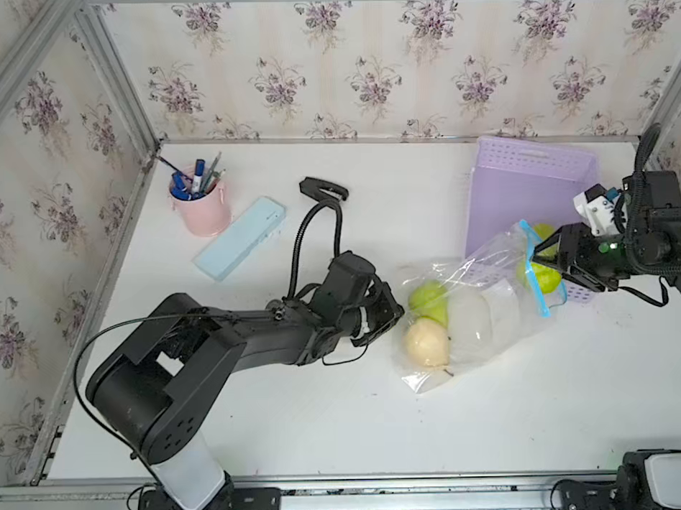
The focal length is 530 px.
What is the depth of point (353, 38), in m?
1.073
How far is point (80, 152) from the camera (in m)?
1.005
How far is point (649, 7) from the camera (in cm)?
103.3
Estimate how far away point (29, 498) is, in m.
0.774
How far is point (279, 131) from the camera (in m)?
1.238
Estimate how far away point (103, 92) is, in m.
1.090
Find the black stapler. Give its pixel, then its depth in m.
(313, 188), 1.117 m
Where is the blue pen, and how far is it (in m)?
(200, 164), 1.017 m
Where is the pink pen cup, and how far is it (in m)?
(210, 214), 1.028 m
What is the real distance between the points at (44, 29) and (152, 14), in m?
0.217
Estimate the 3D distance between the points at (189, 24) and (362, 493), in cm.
89.2
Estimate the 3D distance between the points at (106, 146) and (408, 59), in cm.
66.0
